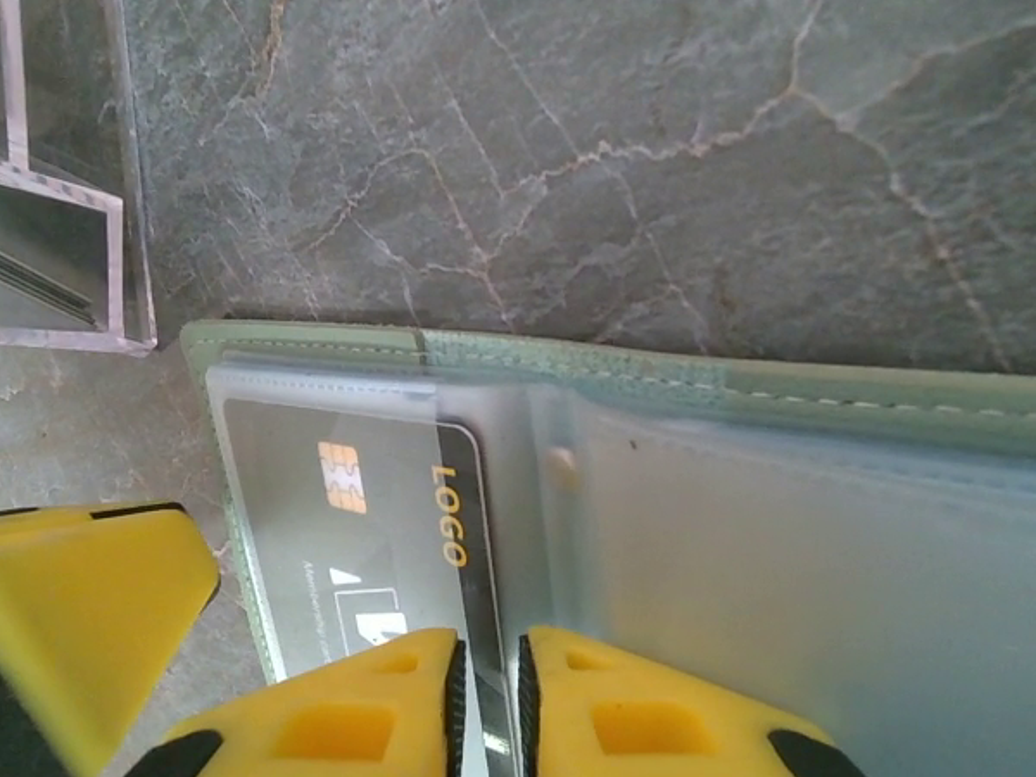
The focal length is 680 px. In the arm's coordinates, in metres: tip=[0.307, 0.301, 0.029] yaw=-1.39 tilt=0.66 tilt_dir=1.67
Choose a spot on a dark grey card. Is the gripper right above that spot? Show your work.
Dark grey card: at (363, 511)
Spot straight below the gripper: (500, 649)
Offset right in the picture ≈ -0.026 m
Offset up in the picture ≈ 0.013 m
Picture right, in the arm's axes = (cos(yaw), sin(yaw)) = (cos(-1.39), sin(-1.39)) = (0.180, -0.984)
Picture up, in the arm's axes = (-sin(yaw), cos(yaw)) = (0.984, 0.180)
Move = offset right · picture right + offset up · picture up = -0.026 · (0.180, -0.984) + 0.013 · (0.984, 0.180) = (0.008, 0.028) m
New position = tip + move = (0.307, 0.301) + (0.008, 0.028) = (0.315, 0.329) m
Length of the move = √(0.008² + 0.028²) = 0.029 m
Lined up (within 0.02 m)? 0.029 ≥ 0.02, so no
